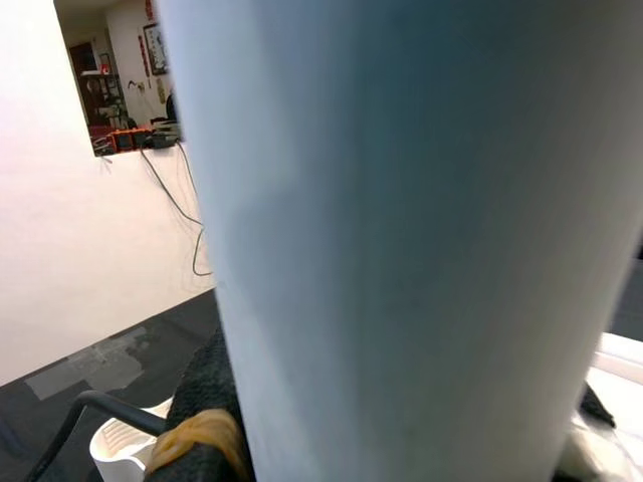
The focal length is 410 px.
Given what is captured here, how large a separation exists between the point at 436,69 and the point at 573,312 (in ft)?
0.114

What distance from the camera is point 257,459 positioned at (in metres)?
0.066

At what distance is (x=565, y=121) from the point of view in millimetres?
39

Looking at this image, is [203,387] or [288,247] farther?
[203,387]

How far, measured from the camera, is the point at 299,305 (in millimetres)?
49

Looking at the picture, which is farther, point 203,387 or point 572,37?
point 203,387

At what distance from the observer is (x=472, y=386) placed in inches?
2.02

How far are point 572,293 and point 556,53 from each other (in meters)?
0.028

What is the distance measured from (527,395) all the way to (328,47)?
0.050m

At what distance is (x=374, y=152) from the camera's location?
1.58 inches

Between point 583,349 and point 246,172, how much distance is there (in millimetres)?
50

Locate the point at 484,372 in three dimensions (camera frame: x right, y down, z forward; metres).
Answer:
(0.020, 0.018, 0.050)

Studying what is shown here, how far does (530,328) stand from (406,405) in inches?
0.72

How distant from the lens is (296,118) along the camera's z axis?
41mm

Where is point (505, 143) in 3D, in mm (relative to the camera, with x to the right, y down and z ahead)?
(18, -9, 39)

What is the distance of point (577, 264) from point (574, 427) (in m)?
0.033

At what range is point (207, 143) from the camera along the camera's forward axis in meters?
0.048

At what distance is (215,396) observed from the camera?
0.068m

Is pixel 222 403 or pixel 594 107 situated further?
pixel 222 403

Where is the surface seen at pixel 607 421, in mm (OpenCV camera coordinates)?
(47, 31, 66)

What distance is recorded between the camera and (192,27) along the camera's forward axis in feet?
0.142
